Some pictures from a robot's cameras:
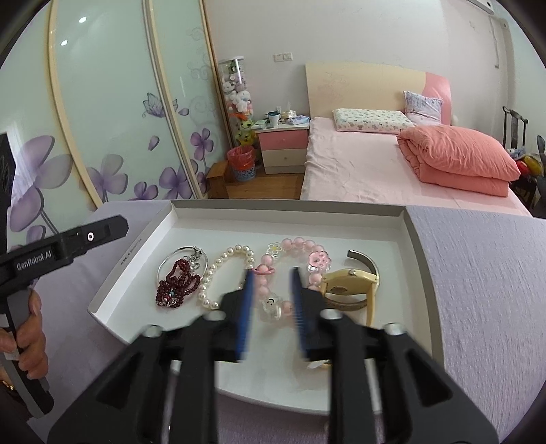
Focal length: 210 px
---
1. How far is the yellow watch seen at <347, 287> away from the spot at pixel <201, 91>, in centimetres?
195.9 cm.
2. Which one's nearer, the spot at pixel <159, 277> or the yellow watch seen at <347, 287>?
The yellow watch seen at <347, 287>.
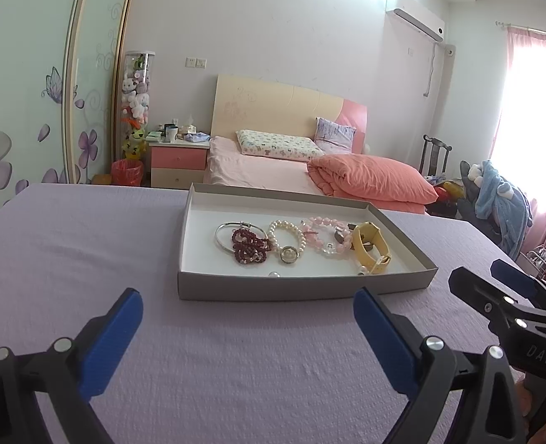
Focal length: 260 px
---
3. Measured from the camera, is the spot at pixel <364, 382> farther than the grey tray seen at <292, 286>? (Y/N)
N.
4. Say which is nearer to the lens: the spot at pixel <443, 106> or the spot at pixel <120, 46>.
The spot at pixel <120, 46>.
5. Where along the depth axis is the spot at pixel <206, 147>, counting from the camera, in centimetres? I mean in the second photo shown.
183.1 cm.
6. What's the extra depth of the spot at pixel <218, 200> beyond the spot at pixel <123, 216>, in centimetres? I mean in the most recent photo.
7.3 cm.
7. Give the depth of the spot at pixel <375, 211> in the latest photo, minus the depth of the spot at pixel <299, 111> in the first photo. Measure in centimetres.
-138.4 cm.
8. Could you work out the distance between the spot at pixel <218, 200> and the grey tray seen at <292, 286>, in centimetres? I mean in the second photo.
20.7 cm.
